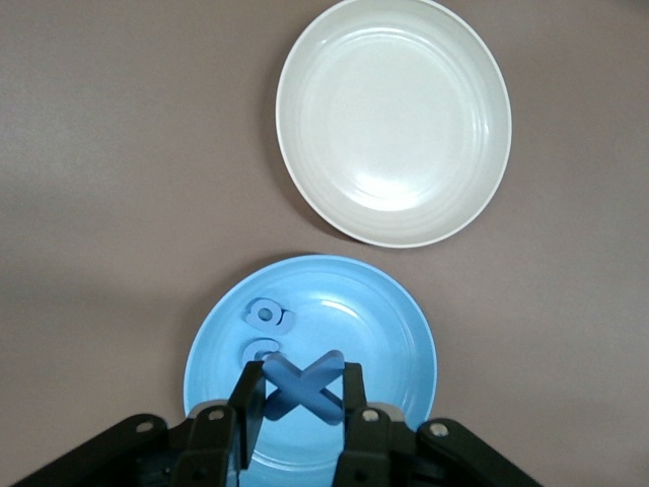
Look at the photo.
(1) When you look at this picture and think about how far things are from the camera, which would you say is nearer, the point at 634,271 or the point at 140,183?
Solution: the point at 140,183
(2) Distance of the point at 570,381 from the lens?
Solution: 38.4 centimetres
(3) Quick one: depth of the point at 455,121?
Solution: 33.4 centimetres
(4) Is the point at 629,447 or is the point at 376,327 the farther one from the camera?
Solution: the point at 629,447
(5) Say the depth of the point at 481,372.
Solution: 36.0 centimetres
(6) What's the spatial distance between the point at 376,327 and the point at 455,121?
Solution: 18.7 centimetres
